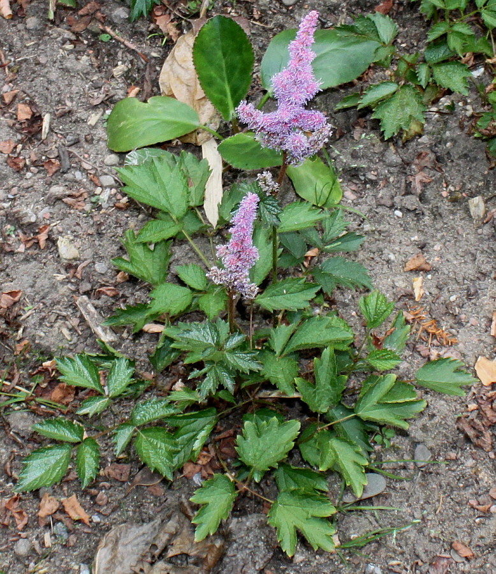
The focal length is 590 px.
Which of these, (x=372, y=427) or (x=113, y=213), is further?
(x=113, y=213)

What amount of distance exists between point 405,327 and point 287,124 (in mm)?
834

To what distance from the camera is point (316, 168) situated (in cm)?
256

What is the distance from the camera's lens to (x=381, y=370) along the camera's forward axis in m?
2.20

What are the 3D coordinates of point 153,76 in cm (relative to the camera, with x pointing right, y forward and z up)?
(-45, 279, 99)

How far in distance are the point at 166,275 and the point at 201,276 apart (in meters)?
0.22

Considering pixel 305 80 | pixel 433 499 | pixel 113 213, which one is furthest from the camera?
pixel 113 213

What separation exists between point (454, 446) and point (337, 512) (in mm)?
499

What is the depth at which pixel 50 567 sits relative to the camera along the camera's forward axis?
2.00 metres

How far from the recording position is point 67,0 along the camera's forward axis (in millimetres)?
2820

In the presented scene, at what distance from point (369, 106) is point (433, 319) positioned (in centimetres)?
103

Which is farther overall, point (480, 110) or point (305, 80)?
point (480, 110)

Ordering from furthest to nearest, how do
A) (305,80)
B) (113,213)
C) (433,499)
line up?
(113,213), (433,499), (305,80)

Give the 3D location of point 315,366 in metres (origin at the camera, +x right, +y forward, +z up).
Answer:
(0.23, 1.96, -0.26)

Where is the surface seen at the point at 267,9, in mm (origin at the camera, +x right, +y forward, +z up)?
(93, 2840, 1333)

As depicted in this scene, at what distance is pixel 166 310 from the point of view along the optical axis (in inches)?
81.4

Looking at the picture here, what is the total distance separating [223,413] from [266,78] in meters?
1.48

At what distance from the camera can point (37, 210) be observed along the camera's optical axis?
2.53 meters

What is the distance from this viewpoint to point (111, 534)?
2006 millimetres

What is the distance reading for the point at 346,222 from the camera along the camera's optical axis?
2293 millimetres

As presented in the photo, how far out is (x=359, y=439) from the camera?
81.0 inches

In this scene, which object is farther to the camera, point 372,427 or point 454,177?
point 454,177

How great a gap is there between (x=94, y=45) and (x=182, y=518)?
7.08 ft
